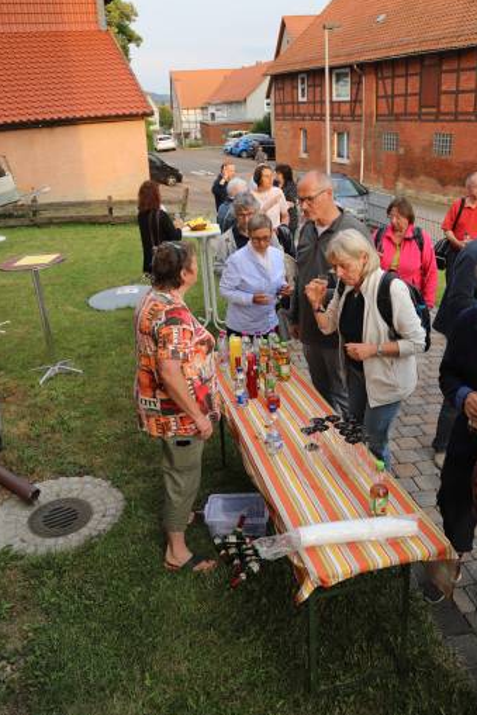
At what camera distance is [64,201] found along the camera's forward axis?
733 inches

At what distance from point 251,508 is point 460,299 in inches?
86.1

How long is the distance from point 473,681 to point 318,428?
154 centimetres

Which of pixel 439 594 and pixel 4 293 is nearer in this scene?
pixel 439 594

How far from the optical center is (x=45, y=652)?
138 inches

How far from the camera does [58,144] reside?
724 inches

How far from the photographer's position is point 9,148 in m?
18.0

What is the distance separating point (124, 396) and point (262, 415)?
9.33ft

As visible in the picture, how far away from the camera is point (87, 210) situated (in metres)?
17.8

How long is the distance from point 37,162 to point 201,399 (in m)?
17.0

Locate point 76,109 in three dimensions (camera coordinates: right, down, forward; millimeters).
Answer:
(-4892, -7513, 17964)

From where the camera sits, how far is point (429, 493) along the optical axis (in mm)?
4775

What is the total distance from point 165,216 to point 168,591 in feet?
15.8

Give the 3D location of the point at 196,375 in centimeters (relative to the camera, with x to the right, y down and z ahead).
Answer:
(-26, 10, 367)

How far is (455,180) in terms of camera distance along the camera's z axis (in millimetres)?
22184

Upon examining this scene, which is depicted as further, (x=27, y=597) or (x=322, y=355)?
(x=322, y=355)

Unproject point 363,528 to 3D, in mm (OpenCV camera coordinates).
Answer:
(605, 823, 2933)

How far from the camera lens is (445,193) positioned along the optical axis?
22.9 meters

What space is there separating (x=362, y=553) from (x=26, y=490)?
308 cm

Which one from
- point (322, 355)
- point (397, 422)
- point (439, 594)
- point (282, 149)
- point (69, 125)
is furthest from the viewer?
point (282, 149)

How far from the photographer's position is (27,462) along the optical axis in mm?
5522

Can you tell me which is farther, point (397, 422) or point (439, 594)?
point (397, 422)

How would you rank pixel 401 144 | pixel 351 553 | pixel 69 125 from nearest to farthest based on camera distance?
pixel 351 553
pixel 69 125
pixel 401 144
